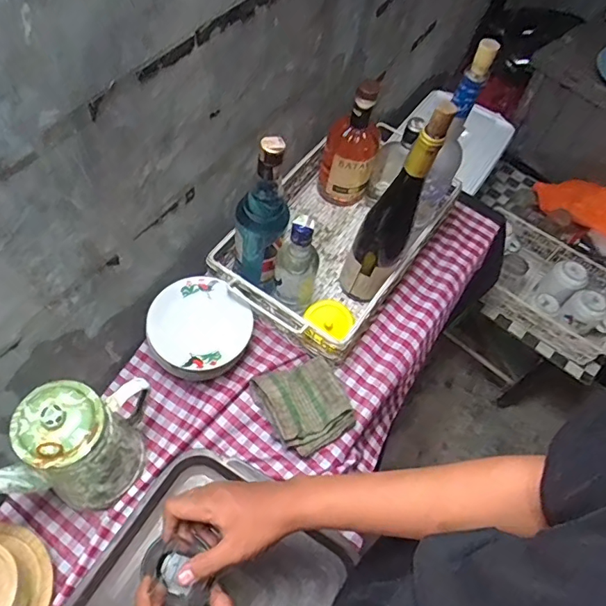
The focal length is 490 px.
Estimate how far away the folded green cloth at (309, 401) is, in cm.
70.5
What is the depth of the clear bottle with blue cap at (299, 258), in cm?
71.7
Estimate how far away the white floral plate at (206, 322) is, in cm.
71.0
